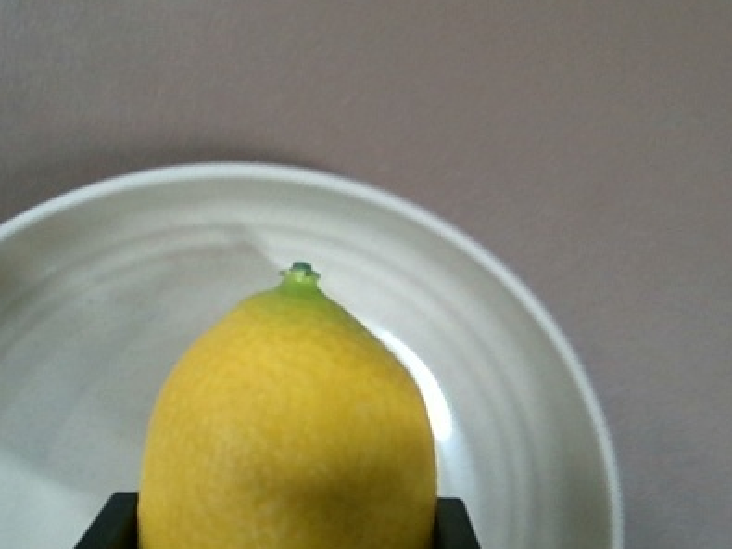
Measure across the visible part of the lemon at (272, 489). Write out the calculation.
True span ≈ 5.8 cm
Edge pixels: (139, 489), (434, 489)
Span in the image = 434 - 139 = 295 px
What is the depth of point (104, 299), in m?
0.177
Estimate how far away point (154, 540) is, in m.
0.135
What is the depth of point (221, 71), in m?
0.185
